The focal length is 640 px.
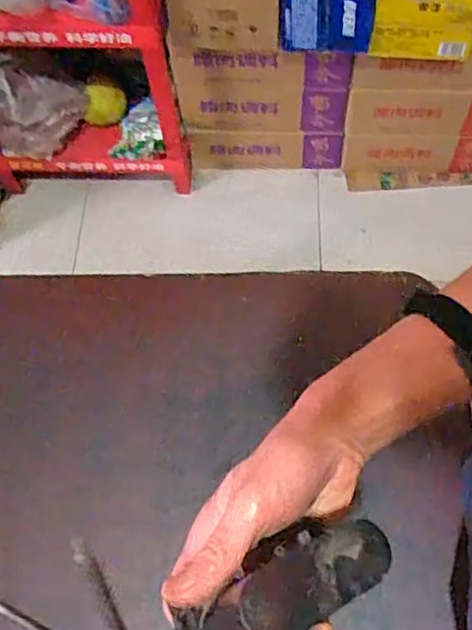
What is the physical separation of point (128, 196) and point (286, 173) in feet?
1.262

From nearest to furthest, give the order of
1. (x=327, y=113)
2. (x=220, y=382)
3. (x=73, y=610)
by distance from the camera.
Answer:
(x=73, y=610), (x=220, y=382), (x=327, y=113)

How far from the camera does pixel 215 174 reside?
1576 millimetres

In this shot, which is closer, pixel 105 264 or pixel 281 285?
pixel 281 285

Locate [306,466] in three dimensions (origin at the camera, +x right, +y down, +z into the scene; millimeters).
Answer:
(39, 81, 360)

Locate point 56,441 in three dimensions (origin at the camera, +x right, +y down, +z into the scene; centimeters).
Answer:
(-16.9, 11.7, 64.7)

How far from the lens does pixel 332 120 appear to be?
4.708ft

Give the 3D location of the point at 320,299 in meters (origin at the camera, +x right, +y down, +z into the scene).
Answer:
(0.090, -0.017, 0.678)

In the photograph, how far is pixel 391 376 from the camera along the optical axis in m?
0.401

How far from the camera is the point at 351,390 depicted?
0.401 m

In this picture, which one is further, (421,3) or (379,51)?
(379,51)

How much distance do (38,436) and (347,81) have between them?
1001 millimetres

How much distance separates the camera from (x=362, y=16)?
1.077 metres

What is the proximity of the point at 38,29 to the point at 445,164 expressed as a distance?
3.192 ft

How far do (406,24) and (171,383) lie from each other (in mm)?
816

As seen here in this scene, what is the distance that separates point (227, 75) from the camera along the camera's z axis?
4.286 ft

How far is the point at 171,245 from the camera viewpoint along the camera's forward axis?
1.535m

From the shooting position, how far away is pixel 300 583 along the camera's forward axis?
313 millimetres

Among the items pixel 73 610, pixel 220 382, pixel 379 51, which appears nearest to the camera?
pixel 73 610

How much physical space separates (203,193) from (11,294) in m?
0.895

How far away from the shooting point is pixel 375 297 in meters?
0.674

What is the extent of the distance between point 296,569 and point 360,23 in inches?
40.07

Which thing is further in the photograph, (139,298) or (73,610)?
(139,298)
